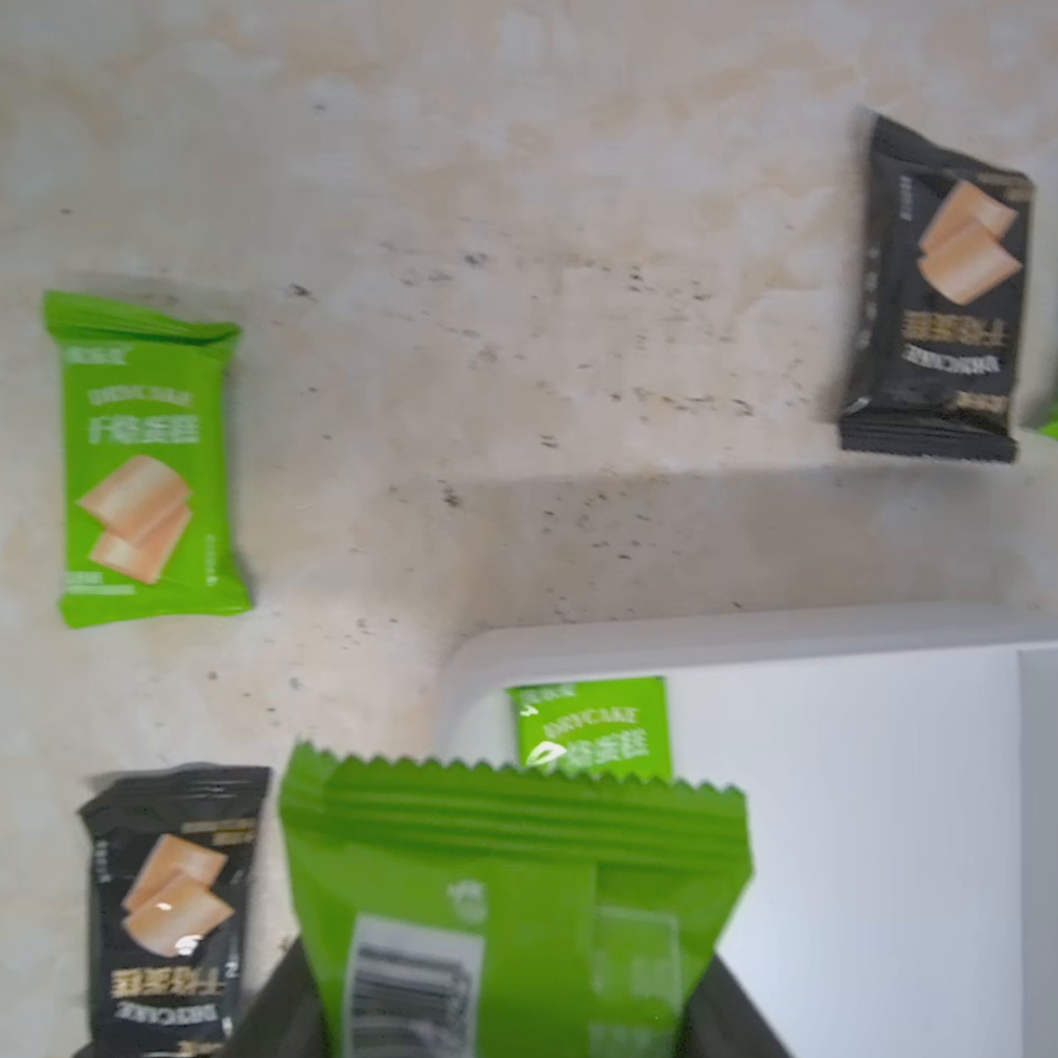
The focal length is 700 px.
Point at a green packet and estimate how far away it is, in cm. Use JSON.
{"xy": [514, 866], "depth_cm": 6.8}
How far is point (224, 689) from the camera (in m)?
0.189
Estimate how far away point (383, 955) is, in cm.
6.8
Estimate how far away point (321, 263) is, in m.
0.185
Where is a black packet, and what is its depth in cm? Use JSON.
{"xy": [164, 928], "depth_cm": 19.0}
